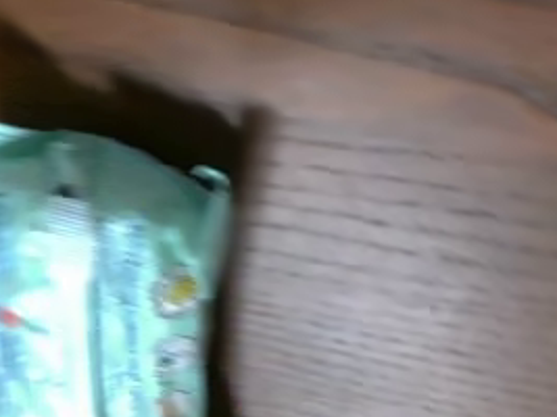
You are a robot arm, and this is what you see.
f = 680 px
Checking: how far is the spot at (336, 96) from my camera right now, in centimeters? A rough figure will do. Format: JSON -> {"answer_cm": 14}
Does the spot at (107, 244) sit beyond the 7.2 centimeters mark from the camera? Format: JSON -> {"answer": true}
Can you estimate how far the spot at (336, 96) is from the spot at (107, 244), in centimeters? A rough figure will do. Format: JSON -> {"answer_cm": 5}
